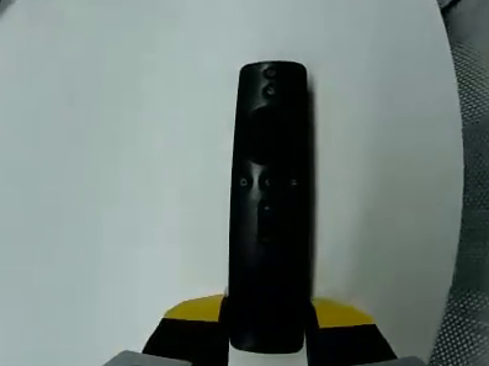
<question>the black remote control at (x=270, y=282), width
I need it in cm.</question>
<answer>3.4 centimetres</answer>
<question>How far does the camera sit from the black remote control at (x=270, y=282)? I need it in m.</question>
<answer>0.100 metres</answer>
